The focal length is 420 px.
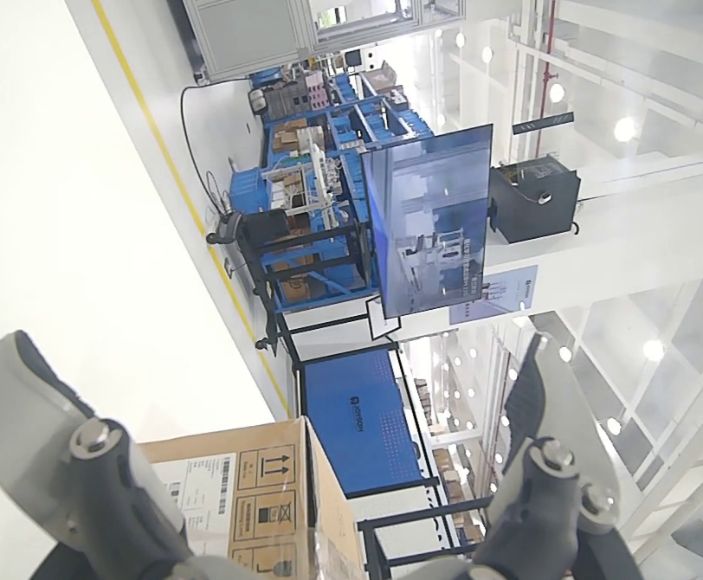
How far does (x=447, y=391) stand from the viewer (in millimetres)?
5890

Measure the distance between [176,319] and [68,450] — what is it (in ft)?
1.477

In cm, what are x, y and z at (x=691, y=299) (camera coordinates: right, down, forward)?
(368.5, 10.2, 451.2)

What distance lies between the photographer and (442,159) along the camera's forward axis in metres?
2.644

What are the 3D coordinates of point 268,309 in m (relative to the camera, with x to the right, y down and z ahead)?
(-0.691, 0.163, 3.444)

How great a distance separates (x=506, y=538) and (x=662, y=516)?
6.642 metres

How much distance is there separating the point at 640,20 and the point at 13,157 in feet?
18.769

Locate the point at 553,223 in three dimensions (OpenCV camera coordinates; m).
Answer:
(1.882, -0.614, 3.967)

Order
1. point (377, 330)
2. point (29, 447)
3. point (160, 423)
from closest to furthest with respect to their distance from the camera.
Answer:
point (29, 447)
point (160, 423)
point (377, 330)

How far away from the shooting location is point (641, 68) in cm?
446.9

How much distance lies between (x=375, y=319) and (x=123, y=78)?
2.496 meters

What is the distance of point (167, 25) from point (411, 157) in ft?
6.068

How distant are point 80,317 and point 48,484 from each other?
297 millimetres

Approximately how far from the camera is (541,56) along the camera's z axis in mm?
4956

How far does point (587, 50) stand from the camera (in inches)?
190.07

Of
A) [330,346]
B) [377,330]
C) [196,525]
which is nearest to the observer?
[196,525]

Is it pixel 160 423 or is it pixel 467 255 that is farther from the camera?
pixel 467 255

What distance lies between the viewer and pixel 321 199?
10.473 ft

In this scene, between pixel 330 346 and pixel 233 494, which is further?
pixel 330 346

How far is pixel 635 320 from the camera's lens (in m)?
4.949

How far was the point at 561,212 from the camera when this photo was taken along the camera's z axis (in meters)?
3.906

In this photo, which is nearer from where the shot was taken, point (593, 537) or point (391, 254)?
point (593, 537)

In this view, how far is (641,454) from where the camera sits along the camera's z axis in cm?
494.9
